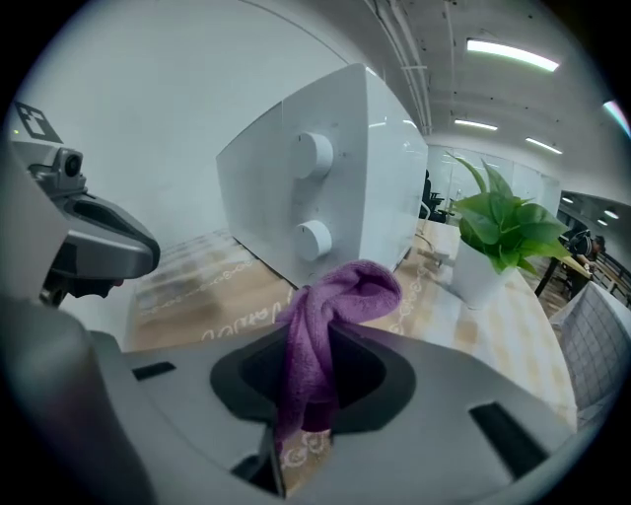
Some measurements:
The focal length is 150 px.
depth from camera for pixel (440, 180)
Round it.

352cm

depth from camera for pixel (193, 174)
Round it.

48cm

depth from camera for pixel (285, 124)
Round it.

12cm

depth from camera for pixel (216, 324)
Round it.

16cm

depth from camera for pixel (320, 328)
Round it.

9cm

